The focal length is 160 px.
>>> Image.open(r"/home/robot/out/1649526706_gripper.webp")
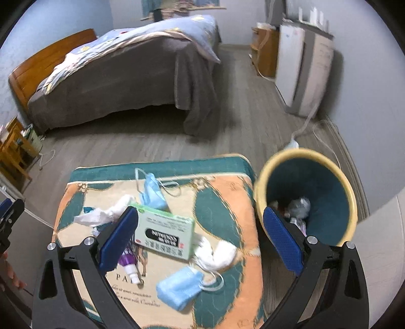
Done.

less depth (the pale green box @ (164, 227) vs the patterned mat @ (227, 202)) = pale green box
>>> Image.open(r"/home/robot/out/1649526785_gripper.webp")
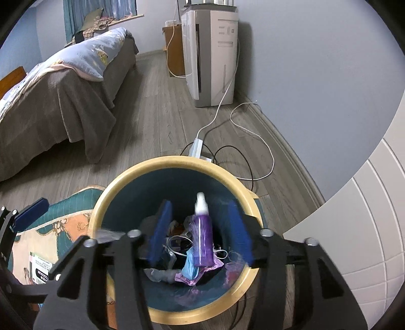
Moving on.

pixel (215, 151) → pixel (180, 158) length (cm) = 39.6
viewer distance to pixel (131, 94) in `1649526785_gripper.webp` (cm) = 105.9
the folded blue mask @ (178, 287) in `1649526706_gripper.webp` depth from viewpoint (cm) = 18.4
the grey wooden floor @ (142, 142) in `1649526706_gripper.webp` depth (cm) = 78.1
